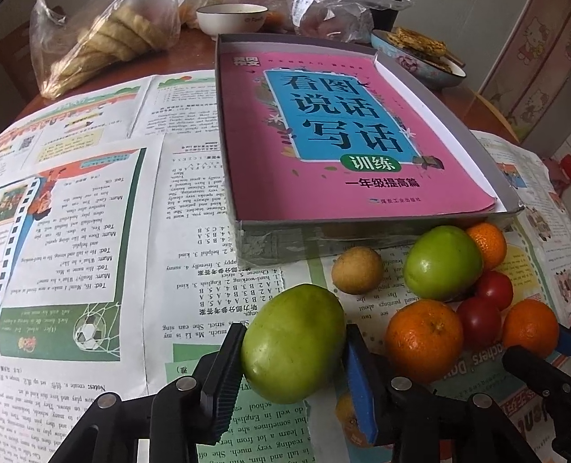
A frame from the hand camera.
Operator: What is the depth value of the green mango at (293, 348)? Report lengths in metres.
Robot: 0.090 m.
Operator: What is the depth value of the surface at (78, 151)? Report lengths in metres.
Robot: 0.185 m.
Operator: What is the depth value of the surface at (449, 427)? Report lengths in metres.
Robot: 0.055 m.
